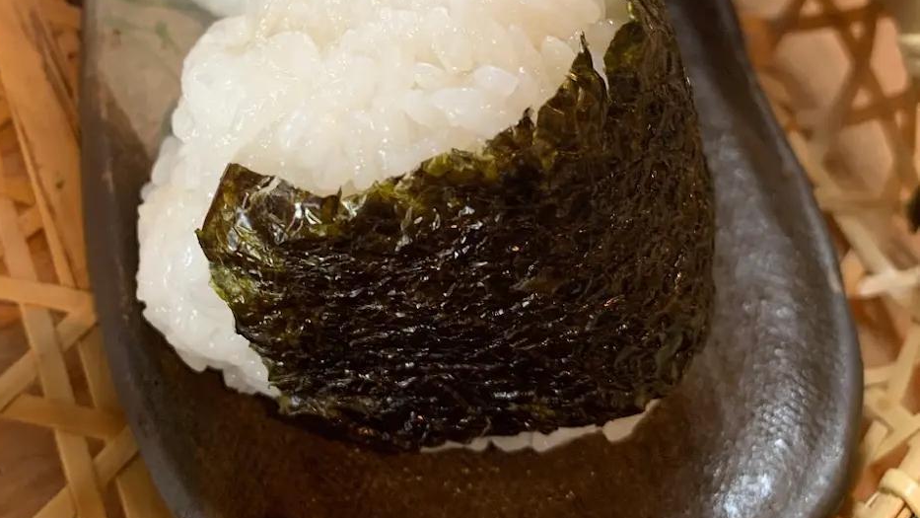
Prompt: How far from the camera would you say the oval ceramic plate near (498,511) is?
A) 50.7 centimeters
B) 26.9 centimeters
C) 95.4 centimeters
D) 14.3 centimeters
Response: B)

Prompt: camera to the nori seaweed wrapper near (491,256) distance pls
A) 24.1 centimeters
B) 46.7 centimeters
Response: A)

